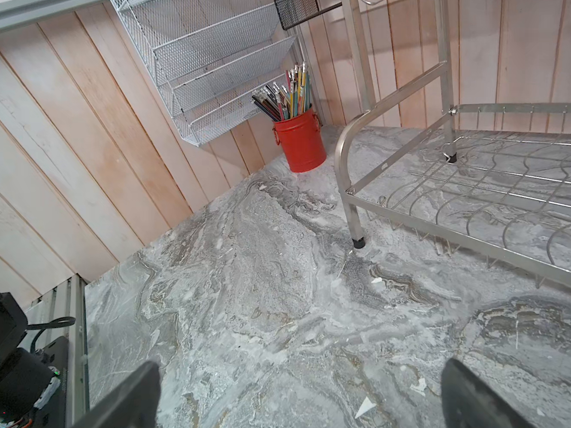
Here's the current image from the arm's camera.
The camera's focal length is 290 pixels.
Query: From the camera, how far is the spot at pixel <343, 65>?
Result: 73.0 centimeters
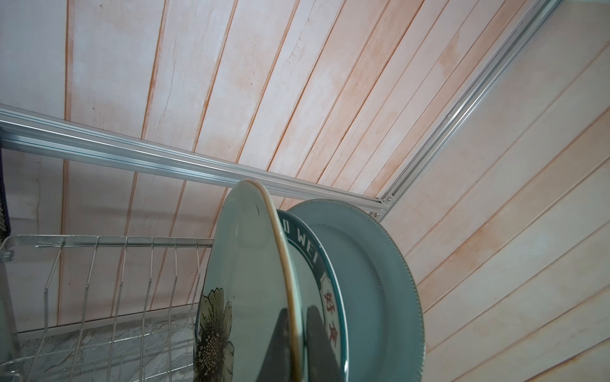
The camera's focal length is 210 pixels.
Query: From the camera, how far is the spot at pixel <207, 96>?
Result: 31.2 centimeters
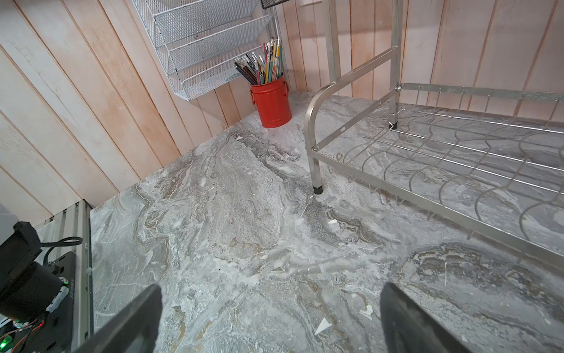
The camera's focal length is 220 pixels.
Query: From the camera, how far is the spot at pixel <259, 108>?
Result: 60.5 centimeters
